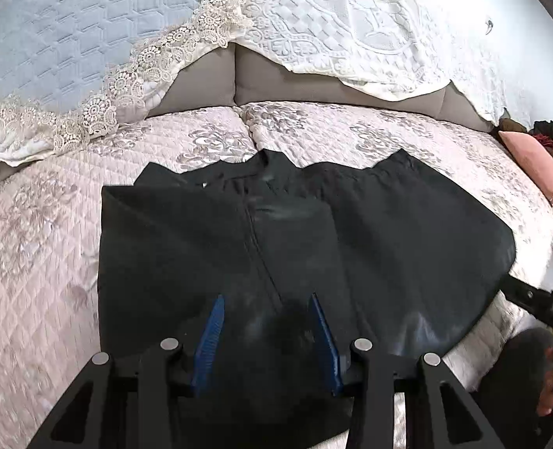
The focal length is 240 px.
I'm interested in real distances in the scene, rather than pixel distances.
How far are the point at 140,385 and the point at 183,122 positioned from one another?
45.3 centimetres

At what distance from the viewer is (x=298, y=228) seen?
0.186m

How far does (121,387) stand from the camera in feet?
0.181

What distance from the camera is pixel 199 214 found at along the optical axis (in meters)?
0.185

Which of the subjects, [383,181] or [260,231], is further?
[383,181]

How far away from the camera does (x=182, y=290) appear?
0.143 m

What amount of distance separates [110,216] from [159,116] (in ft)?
1.098

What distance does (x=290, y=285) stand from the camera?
0.497 ft

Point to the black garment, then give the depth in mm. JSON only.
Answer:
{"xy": [405, 241], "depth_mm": 203}

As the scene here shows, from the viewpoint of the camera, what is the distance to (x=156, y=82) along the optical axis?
1.170 ft

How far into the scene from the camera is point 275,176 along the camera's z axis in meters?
0.272

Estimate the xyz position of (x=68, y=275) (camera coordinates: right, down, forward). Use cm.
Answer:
(-21.2, 4.9, 17.3)

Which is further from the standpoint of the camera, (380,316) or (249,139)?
(249,139)

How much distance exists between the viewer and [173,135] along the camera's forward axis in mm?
370

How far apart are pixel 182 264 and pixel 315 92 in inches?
19.90

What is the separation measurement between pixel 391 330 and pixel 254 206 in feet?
0.476

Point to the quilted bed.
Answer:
(54,241)

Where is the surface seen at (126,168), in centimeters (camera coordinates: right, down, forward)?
(-22.0, -8.6, 29.9)

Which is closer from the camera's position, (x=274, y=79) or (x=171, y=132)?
(x=171, y=132)
